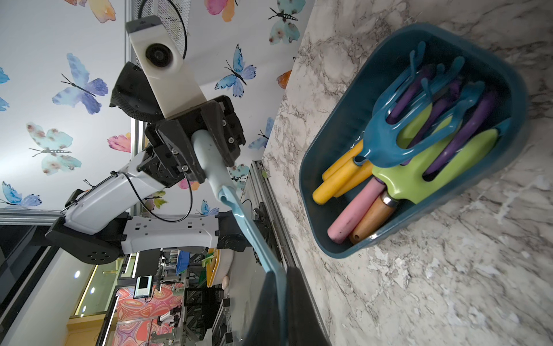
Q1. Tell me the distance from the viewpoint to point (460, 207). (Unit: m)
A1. 0.191

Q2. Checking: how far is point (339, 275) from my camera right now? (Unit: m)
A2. 0.319

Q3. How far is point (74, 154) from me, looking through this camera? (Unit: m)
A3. 0.601

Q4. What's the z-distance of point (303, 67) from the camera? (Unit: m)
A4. 0.505

